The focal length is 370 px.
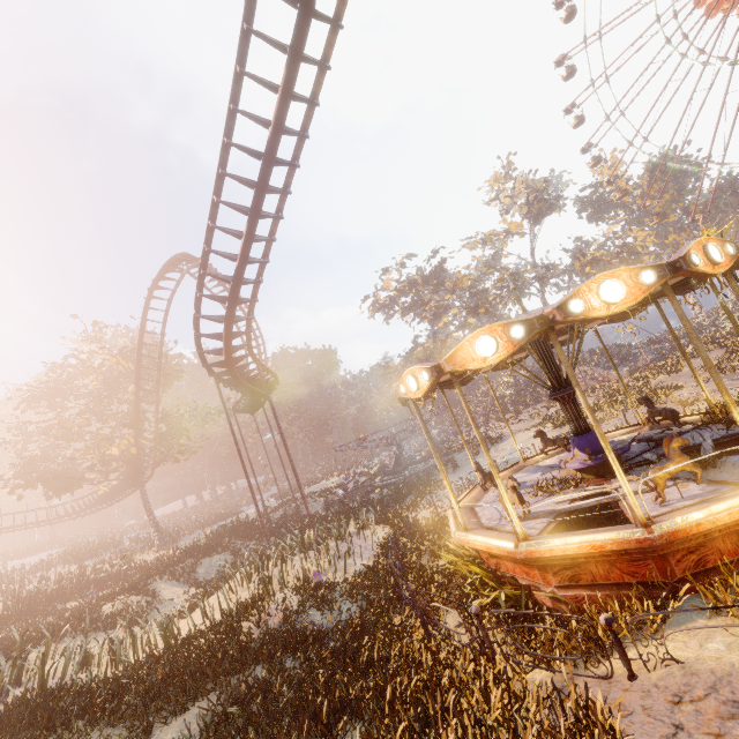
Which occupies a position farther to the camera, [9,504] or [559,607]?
[9,504]

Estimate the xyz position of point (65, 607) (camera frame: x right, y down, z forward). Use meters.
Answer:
(-16.20, 12.69, 19.67)

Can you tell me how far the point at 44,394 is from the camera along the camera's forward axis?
29.3 meters

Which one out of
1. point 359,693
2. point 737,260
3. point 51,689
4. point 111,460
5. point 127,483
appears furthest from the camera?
point 127,483

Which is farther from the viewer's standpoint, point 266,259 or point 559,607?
point 266,259

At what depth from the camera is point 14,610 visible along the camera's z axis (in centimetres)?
2156

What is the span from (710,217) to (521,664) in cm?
7598

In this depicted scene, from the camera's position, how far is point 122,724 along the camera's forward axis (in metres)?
7.13

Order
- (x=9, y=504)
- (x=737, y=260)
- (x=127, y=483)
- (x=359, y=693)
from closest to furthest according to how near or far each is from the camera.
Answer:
(x=359, y=693) → (x=737, y=260) → (x=127, y=483) → (x=9, y=504)

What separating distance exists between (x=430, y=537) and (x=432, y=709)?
849 centimetres

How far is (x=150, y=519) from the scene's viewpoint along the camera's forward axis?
33.0 meters

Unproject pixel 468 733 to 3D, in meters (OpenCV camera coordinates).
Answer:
(1.04, 3.84, 3.89)

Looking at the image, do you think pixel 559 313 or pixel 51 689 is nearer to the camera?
pixel 559 313

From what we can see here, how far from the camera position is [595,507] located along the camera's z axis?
37.0 ft

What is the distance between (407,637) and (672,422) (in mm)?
8819

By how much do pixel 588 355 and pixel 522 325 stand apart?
53.5 meters

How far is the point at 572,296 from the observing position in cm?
587

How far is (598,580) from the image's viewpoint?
619cm

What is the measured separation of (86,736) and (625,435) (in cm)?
1462

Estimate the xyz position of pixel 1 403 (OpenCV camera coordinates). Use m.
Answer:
(-52.19, 4.83, 52.44)

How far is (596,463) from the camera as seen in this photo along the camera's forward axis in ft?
27.5

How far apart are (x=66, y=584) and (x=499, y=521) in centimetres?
2857

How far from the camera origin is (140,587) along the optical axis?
60.6 feet
